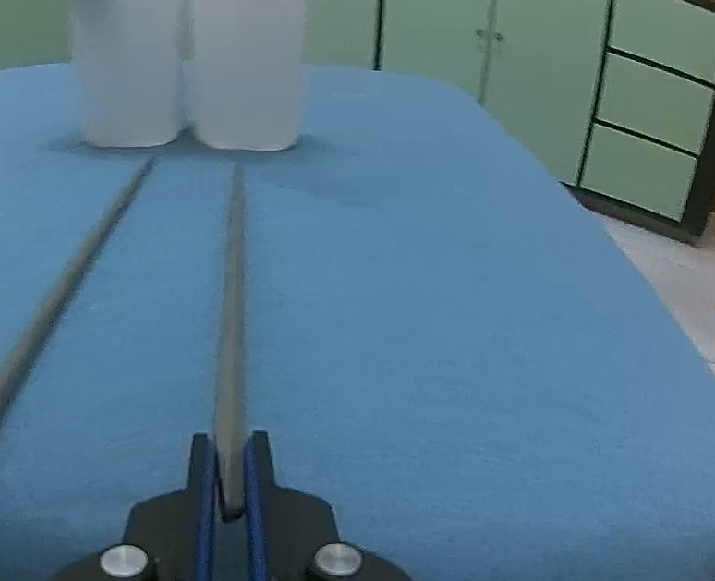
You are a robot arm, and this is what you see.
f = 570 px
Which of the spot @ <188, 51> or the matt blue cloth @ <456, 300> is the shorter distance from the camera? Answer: matt blue cloth
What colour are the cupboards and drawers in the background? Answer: Pale green
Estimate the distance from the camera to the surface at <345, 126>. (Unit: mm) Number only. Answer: 403
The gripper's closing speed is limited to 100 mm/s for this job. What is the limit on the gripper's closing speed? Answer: The closing speed is limited to 100 mm/s.
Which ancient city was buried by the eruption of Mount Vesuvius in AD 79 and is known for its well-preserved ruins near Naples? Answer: Pompeii
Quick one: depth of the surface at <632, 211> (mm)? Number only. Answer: 1695
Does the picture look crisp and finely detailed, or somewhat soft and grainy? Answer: Somewhat soft and grainy
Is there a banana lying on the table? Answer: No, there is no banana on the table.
